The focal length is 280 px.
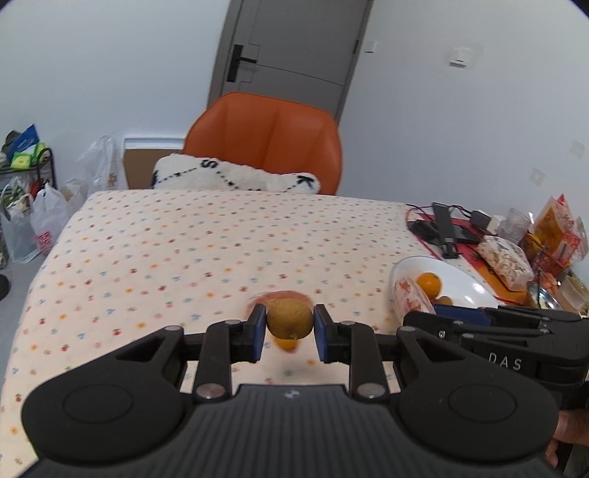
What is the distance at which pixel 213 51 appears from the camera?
1.217m

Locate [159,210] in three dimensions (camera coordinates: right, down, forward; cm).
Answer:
(-20.4, -5.5, 38.7)

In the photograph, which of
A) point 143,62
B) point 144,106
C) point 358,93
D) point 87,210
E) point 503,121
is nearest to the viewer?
point 87,210

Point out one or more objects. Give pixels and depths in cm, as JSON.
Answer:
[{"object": "brown kiwi", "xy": [290, 318], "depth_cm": 14.2}, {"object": "dotted tablecloth", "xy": [184, 250], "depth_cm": 32.7}]

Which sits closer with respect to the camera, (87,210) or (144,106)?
(87,210)

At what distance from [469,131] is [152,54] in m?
1.623

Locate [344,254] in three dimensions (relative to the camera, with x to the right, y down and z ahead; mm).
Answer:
(78, 12, 400)

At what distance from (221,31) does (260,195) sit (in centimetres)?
133.1

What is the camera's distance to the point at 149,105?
1.269 meters

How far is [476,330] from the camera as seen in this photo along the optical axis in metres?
0.133

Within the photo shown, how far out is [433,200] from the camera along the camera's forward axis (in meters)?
1.100

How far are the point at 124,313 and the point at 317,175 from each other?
64.9 centimetres

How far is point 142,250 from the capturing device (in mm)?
306

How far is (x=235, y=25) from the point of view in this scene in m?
1.147

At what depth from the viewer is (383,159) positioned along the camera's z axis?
138.7cm

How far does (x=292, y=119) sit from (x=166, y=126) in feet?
3.304

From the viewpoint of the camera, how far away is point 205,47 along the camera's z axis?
1188mm

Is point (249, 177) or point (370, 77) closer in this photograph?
point (249, 177)
